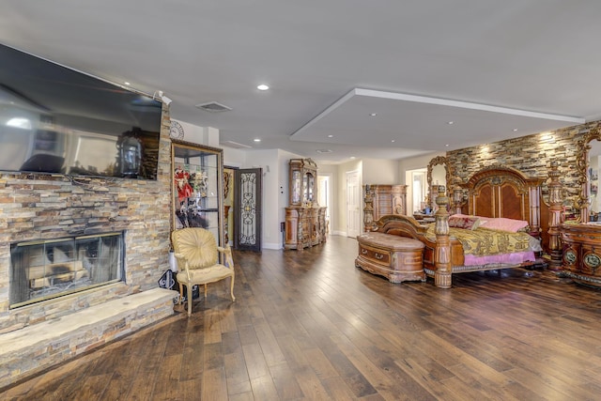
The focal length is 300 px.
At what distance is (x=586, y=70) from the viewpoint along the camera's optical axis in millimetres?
3027

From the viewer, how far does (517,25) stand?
7.30 ft

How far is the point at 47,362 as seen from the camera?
7.44 feet

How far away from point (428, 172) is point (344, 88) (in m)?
5.50

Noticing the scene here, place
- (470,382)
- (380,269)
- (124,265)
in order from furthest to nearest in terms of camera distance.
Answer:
(380,269) > (124,265) > (470,382)

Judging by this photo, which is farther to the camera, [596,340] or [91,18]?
[596,340]

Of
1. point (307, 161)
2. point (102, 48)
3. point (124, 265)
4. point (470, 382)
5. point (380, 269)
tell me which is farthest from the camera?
point (307, 161)

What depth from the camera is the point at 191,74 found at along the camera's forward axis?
122 inches

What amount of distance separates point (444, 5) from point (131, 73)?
292 cm

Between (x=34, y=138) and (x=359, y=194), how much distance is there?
25.9ft

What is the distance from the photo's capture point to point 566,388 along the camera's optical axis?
1.95 meters

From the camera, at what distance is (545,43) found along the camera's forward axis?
2.48m

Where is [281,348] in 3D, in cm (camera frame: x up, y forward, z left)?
(-125, 249, 16)

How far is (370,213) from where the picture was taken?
19.5ft

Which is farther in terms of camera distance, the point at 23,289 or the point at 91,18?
the point at 23,289

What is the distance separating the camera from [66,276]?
9.55 ft

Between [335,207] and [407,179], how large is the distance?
2544 mm

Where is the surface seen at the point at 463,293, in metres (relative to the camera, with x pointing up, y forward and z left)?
(-1.23, 3.92, -2.16)

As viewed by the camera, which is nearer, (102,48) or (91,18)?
(91,18)

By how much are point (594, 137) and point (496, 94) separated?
2.52 m

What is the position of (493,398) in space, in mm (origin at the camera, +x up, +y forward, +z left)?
(-1235, 1844, -1203)

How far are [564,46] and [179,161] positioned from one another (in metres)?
4.41

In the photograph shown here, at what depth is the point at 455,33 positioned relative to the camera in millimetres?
2311
